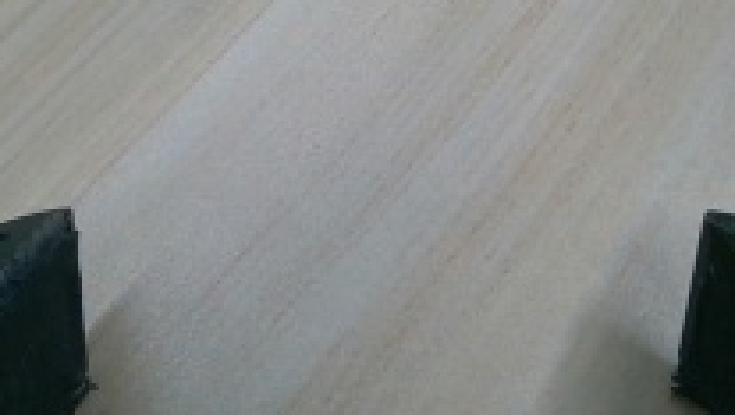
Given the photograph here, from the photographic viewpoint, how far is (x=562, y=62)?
132 mm

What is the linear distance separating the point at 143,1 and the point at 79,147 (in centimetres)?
3.1

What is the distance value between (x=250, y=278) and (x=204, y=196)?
0.050ft

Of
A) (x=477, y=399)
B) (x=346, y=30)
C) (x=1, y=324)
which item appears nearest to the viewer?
(x=1, y=324)

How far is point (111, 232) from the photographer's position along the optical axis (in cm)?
11.3

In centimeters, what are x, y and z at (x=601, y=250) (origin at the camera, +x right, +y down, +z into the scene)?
(3.5, 0.6, 11.7)

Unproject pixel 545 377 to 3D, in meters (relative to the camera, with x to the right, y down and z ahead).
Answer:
(0.024, 0.023, 0.108)

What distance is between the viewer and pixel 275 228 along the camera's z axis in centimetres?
11.5

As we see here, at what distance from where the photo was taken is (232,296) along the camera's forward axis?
4.34 inches

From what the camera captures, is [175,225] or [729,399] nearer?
[729,399]

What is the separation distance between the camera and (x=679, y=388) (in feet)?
0.35

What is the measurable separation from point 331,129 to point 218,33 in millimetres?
27

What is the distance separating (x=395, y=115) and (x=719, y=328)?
6.1 cm

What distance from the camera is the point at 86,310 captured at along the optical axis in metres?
0.11

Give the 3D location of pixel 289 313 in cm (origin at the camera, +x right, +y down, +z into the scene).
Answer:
(-1.1, 1.5, 10.9)

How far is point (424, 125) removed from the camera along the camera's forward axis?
0.410 ft

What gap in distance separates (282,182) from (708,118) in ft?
0.23

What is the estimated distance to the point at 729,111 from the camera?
0.425 ft

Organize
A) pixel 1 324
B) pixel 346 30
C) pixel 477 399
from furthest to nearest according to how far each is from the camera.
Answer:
1. pixel 346 30
2. pixel 477 399
3. pixel 1 324

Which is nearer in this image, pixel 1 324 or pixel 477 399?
pixel 1 324

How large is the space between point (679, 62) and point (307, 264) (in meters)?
0.07

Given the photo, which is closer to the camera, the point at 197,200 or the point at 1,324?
the point at 1,324

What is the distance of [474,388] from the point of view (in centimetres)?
10.7
